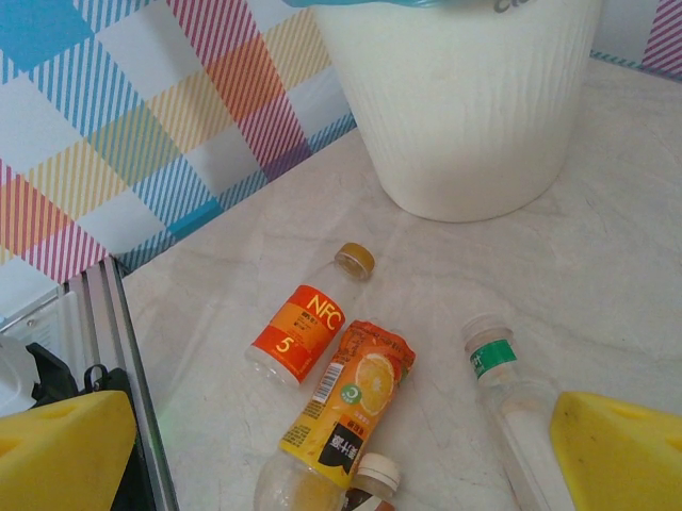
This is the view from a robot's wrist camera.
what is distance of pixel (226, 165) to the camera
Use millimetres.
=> approx. 636 millimetres
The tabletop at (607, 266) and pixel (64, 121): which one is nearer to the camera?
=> the tabletop at (607, 266)
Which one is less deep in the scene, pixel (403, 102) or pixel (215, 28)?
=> pixel (403, 102)
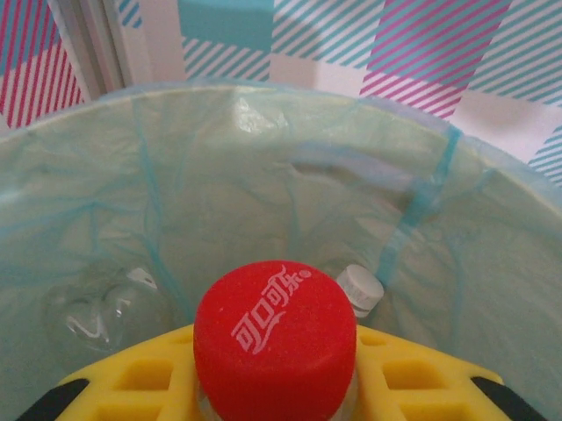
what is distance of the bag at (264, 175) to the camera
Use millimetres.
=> approx. 208 millimetres
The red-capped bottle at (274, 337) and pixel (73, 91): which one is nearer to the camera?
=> the red-capped bottle at (274, 337)
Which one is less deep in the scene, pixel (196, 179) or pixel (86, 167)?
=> pixel (86, 167)
